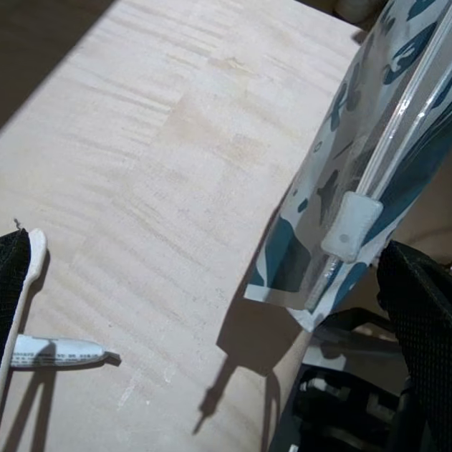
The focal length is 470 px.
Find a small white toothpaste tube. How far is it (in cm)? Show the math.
Pixel: (38, 352)
Edge pixels: (13, 351), (107, 351)
Size in the image = 107 - 13 = 94 px
Real size ~ 4.1 cm
Distance = focal length * real size / size in the image = 470 * 4.1 / 94 = 20.5 cm
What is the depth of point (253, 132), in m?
0.283
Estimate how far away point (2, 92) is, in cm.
27.6
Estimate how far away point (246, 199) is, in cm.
26.3
